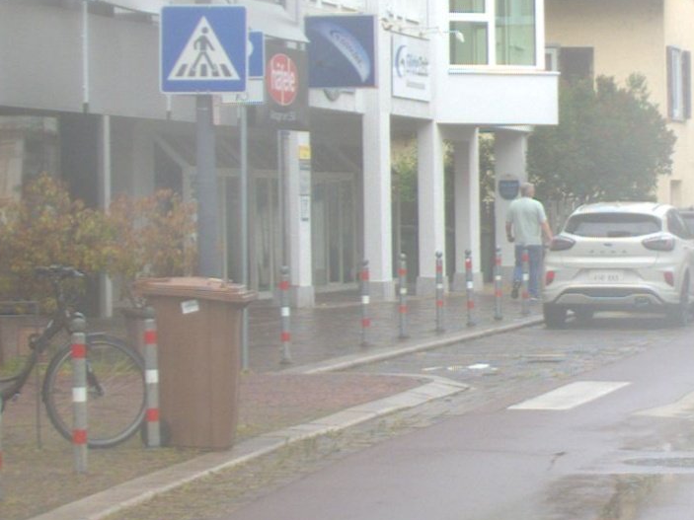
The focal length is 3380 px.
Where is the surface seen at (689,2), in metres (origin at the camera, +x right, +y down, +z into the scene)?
(7.35, -5.49, 72.44)

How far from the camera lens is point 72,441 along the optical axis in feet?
71.2

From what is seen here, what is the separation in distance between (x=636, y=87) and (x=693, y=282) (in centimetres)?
2395

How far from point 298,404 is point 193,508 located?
834 centimetres

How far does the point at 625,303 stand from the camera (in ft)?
136

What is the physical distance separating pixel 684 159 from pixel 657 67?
8633 millimetres

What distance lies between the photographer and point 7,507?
56.8ft

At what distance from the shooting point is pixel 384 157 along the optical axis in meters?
61.4

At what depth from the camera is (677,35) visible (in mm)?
72457

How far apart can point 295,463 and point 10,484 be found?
13.1ft

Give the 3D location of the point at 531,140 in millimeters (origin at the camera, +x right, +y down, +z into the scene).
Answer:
(3488, -2248, 64031)

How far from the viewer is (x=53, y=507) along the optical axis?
17455mm

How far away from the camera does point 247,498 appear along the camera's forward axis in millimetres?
18565

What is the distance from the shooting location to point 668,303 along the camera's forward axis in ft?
136

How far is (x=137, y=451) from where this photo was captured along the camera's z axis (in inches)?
827

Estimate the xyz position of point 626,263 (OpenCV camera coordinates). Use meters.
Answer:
(3.41, 0.05, 41.25)
